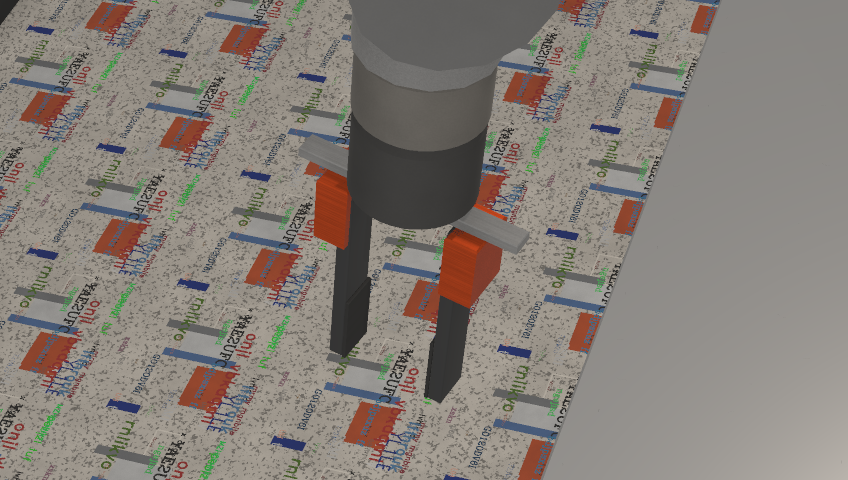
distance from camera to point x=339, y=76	10 ft
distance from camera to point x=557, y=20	10 ft
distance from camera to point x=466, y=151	3 ft
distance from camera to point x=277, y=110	10 ft
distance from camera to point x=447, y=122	3 ft
